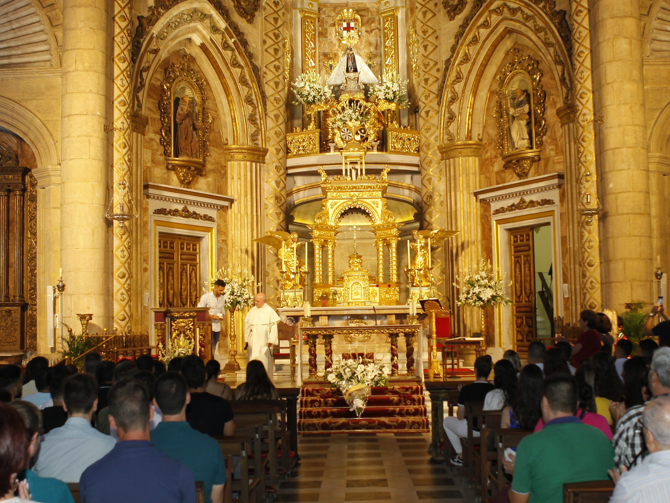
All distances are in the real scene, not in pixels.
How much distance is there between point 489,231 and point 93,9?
9.56 metres

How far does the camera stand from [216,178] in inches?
729

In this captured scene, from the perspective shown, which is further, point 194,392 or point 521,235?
point 521,235

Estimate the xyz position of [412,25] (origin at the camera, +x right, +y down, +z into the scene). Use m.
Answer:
(1.94, -5.65, 20.04)

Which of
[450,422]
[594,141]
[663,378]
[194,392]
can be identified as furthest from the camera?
[594,141]

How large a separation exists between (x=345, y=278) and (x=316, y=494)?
34.2 ft

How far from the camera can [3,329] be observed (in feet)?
50.2

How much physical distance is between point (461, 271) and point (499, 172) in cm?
239

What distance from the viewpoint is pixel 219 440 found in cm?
524

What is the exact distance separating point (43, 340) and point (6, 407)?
1312cm

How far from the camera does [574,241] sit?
595 inches

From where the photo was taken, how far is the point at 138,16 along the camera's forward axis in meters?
15.4

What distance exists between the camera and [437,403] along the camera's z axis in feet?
30.4

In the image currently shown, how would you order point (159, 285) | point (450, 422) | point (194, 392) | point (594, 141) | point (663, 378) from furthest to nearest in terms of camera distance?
point (159, 285), point (594, 141), point (450, 422), point (194, 392), point (663, 378)

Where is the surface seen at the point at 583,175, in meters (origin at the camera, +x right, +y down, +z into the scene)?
(4.38, -1.34, 14.08)

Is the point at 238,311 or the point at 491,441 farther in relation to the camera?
the point at 238,311

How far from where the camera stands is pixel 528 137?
56.5 ft

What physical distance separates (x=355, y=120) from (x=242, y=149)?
284cm

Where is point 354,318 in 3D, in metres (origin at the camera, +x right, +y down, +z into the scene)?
(0.38, 1.31, 15.68)

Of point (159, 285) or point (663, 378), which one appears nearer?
point (663, 378)

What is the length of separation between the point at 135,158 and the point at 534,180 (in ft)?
26.3

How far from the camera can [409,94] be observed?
2054 cm

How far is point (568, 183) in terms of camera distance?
15.1 m
